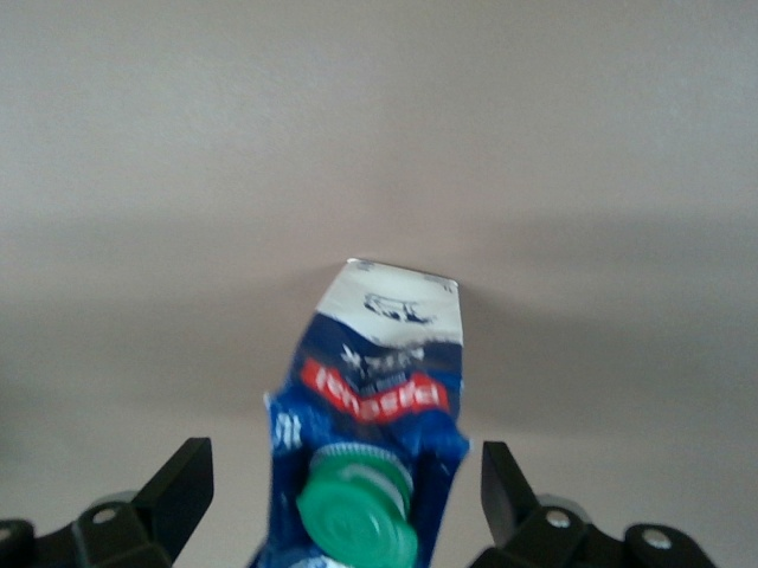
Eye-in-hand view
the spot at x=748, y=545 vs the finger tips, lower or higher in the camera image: lower
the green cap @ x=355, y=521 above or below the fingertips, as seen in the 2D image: below
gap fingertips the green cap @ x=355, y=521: 0.048 m
